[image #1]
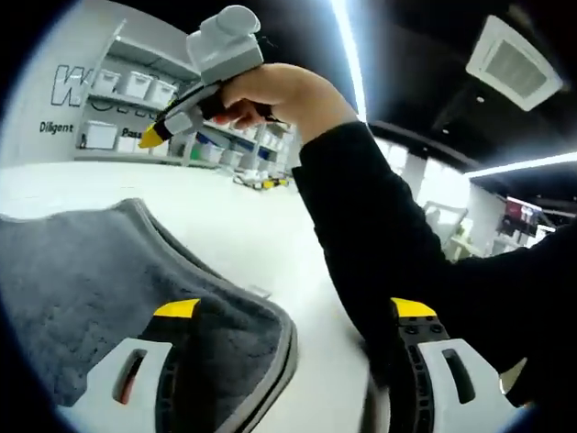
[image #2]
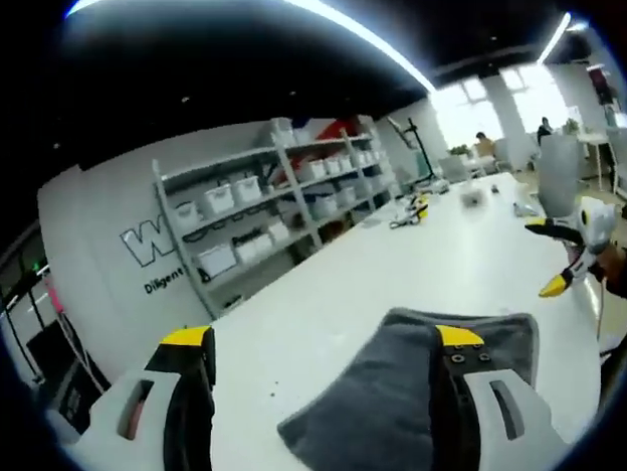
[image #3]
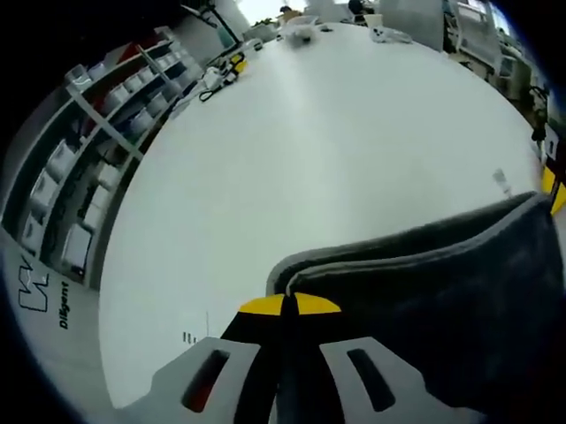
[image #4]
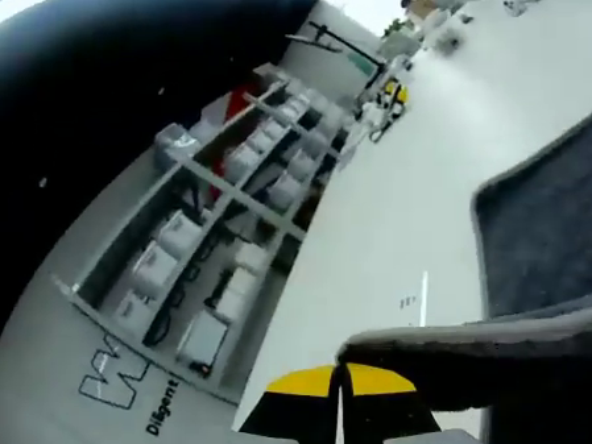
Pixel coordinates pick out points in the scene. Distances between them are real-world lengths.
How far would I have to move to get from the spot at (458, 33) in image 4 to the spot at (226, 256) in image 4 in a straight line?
2.65 metres

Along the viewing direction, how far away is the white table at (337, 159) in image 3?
0.19 metres

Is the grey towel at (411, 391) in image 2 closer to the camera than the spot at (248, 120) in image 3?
yes

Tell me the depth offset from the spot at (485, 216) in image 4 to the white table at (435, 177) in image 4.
0.18 metres

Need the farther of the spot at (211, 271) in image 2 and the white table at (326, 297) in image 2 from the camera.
the spot at (211, 271) in image 2

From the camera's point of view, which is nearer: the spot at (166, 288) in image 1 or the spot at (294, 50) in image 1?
the spot at (166, 288) in image 1

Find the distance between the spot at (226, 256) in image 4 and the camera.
2.80 metres

